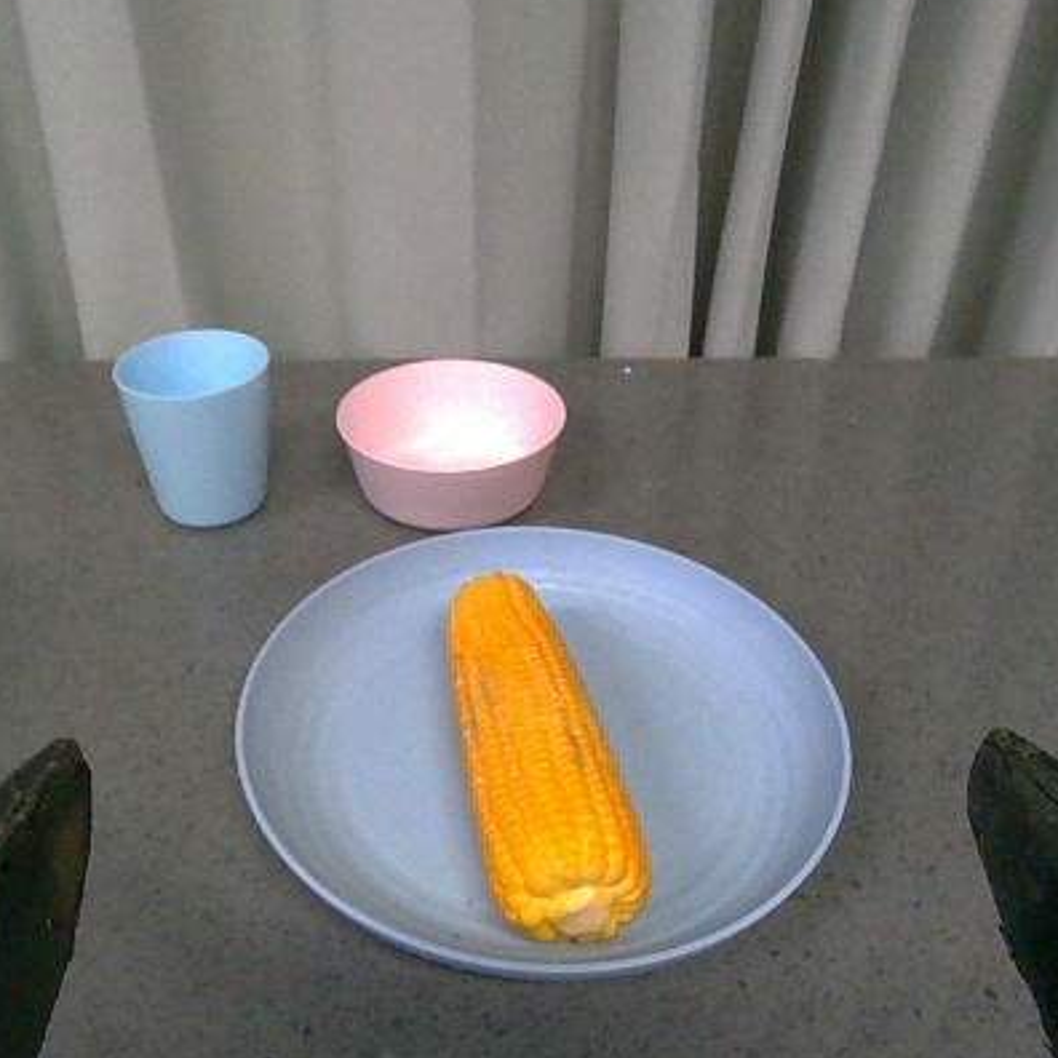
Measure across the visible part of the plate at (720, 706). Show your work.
Physical size ≈ 21.5 cm
Edges: (235, 737), (851, 770)
Apparent size = √((851 − 235)² + (770 − 737)²) = 617 px
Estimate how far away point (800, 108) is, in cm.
62.5
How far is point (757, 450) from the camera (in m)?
0.606
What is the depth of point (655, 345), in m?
0.701
